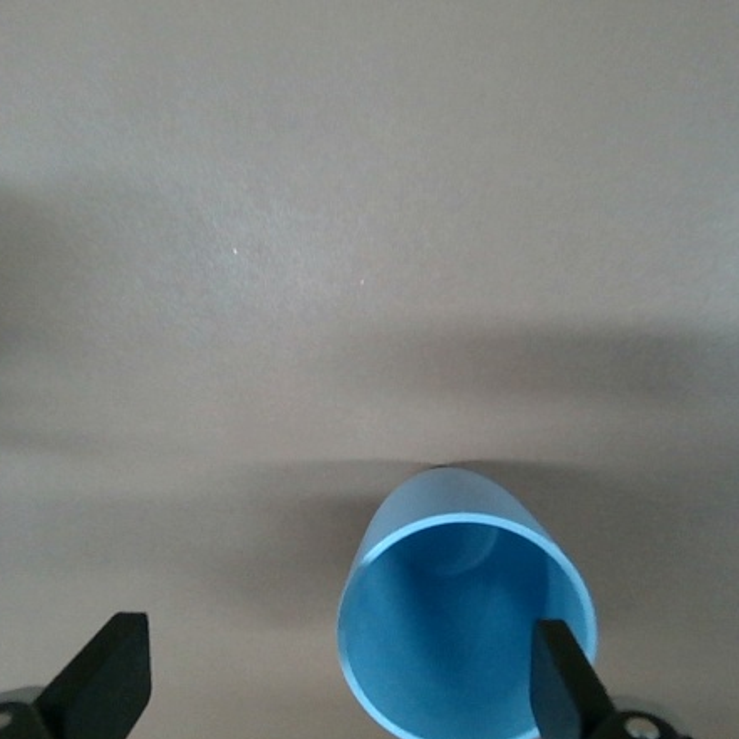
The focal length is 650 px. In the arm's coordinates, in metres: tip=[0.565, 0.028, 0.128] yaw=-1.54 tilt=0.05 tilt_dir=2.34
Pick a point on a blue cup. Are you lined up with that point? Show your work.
Blue cup: pixel (453, 578)
Going straight down, the gripper lands at: (353, 594)
Error right in the image ≈ 0.037 m
Error up in the image ≈ -0.033 m, ignoring height (the point only appears above the landing spot because of the viewpoint)
Image right, in the arm's axes = (cos(yaw), sin(yaw)) = (cos(-1.54), sin(-1.54)) = (0.031, -1.000)
Image up, in the arm's axes = (-sin(yaw), cos(yaw)) = (1.000, 0.031)
Move = error right · image right + error up · image up = 0.037 · (0.031, -1.000) + (-0.033) · (1.000, 0.031) = (-0.032, -0.038) m
New position = tip + move = (0.565, 0.028) + (-0.032, -0.038) = (0.533, -0.010) m
Length of the move = √((-0.032)² + (-0.038)²) = 0.050 m
Lined up (within 0.02 m)? 0.050 ≥ 0.02, so no
